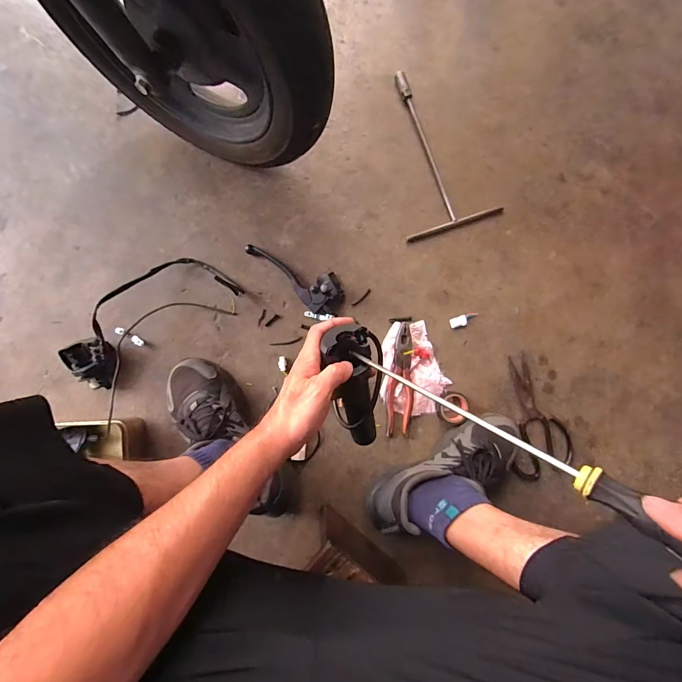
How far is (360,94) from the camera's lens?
0.651m

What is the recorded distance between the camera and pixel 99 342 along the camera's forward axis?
54.2cm

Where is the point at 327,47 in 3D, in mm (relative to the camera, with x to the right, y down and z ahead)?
(-15, -325, 379)

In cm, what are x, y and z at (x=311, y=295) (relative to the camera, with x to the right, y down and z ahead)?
(-5.0, -7.9, 59.5)

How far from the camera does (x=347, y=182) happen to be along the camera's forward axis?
0.636 meters

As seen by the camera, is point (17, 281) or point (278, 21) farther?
point (17, 281)

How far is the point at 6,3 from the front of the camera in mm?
625

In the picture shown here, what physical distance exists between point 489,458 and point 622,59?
0.874m

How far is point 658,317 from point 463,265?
417mm

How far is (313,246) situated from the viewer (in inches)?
24.49

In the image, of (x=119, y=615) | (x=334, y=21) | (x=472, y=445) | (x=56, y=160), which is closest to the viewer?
(x=119, y=615)

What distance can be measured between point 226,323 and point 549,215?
0.650 metres

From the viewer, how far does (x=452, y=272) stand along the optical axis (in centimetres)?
64.1

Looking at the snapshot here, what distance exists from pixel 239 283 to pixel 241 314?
55mm

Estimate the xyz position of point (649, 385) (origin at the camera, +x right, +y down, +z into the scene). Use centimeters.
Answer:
(61.4, 8.9, 68.2)

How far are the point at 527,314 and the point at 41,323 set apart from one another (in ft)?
2.845

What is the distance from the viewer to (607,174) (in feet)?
2.266

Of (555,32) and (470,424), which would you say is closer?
(470,424)

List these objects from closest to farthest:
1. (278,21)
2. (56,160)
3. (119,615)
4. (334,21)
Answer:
(119,615), (278,21), (56,160), (334,21)

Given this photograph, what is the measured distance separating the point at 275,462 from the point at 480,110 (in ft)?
2.454

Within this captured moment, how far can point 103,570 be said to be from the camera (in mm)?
232

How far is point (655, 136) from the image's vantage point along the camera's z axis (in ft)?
2.308

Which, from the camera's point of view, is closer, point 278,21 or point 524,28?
point 278,21
